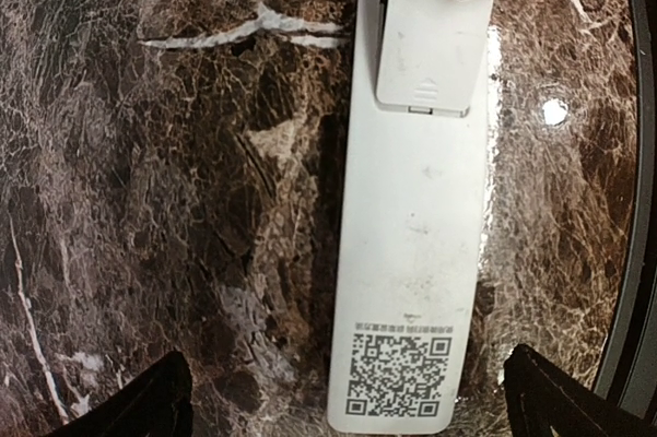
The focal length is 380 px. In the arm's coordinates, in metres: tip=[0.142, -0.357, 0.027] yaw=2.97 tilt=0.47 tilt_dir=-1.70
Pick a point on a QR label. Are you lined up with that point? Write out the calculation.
QR label: at (397, 370)
Going straight down, the gripper lands at: (349, 375)
Gap right in the picture: about 0.012 m
Gap up in the picture: about 0.004 m
Picture right, in the arm's axes = (cos(yaw), sin(yaw)) = (cos(2.97), sin(2.97)) = (-0.985, 0.171)
Picture up, in the arm's axes = (-sin(yaw), cos(yaw)) = (-0.171, -0.985)
Move = gap right * picture right + gap up * picture up = 0.012 * (-0.985, 0.171) + 0.004 * (-0.171, -0.985) = (-0.013, -0.002) m
Target = tip + move = (0.142, -0.357) + (-0.013, -0.002) = (0.129, -0.359) m
Distance to move = sqrt((-0.013)^2 + (-0.002)^2) = 0.013 m
Lined up (within 0.02 m)? 0.013 < 0.02, so yes
